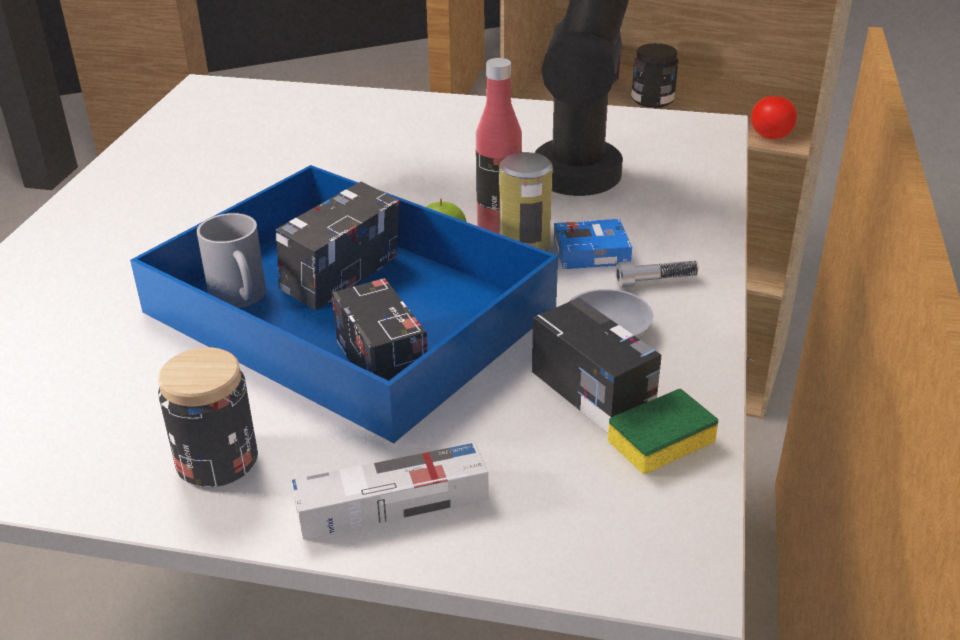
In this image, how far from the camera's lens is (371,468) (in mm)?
999

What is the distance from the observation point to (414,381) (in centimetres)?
107.2

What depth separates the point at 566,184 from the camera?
1.50m

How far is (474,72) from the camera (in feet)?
12.69

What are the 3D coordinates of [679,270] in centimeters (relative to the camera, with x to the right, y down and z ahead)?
(24.6, -6.1, 130.9)

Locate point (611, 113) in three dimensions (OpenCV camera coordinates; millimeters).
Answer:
(216, -339, 1737)

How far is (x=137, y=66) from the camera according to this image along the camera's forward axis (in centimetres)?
304.0

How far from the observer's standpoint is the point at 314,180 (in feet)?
4.70

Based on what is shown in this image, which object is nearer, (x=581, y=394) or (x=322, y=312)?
(x=581, y=394)

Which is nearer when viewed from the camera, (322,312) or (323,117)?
(322,312)

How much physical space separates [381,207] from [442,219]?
0.08 metres

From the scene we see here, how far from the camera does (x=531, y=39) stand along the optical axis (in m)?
2.23

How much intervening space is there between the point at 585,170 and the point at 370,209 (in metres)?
0.36

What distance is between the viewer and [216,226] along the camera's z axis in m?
1.28

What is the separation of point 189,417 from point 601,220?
639 millimetres

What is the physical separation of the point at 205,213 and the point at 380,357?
50.1 centimetres

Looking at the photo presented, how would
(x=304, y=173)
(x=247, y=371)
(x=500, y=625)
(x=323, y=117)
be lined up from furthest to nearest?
(x=500, y=625)
(x=323, y=117)
(x=304, y=173)
(x=247, y=371)
